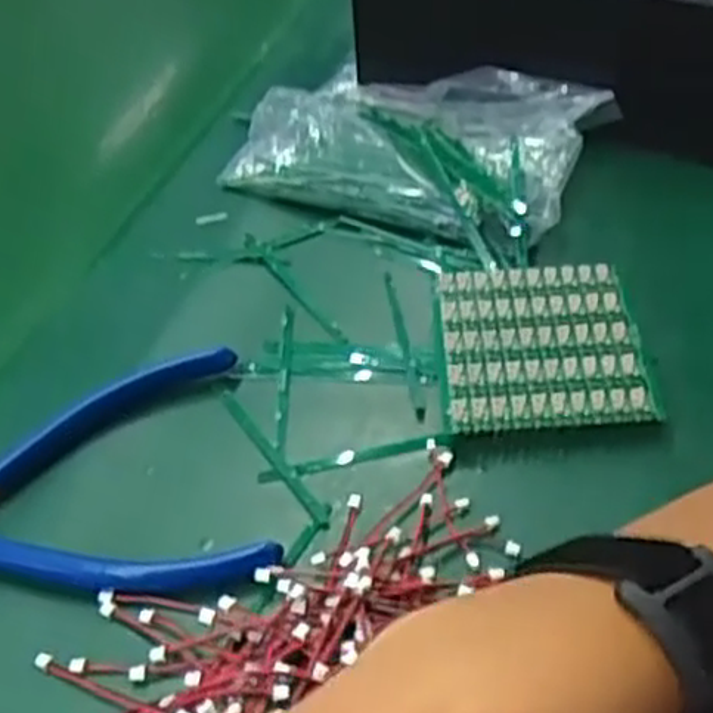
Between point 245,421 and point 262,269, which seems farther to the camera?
point 262,269

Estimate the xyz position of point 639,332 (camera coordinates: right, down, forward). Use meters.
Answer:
(0.114, -0.009, 0.404)

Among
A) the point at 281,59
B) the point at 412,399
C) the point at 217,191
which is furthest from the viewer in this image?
the point at 281,59

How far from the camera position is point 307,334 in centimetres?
43.9

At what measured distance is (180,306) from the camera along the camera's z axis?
17.85 inches

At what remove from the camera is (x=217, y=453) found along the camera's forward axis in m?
0.397

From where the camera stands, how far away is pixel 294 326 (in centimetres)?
44.2

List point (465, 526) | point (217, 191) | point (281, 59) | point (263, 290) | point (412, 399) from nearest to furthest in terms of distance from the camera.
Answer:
point (465, 526)
point (412, 399)
point (263, 290)
point (217, 191)
point (281, 59)

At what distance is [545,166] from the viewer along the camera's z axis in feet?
1.611

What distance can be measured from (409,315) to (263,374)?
0.066m

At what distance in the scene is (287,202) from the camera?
0.512m

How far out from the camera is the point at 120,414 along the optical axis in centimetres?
40.9

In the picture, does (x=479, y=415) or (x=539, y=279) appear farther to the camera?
(x=539, y=279)

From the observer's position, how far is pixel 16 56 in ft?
3.664

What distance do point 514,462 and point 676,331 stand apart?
0.098 m

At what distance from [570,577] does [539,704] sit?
1.62 inches

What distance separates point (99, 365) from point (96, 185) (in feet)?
2.694

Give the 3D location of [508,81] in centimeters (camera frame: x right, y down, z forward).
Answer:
(7.9, -14.3, 51.9)

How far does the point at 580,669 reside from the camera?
0.742 feet

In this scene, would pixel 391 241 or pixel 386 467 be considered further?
pixel 391 241

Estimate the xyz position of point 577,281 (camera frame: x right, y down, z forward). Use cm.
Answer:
(9.4, -3.2, 42.8)

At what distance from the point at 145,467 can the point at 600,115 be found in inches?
11.28

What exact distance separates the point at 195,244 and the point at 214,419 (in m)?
0.118
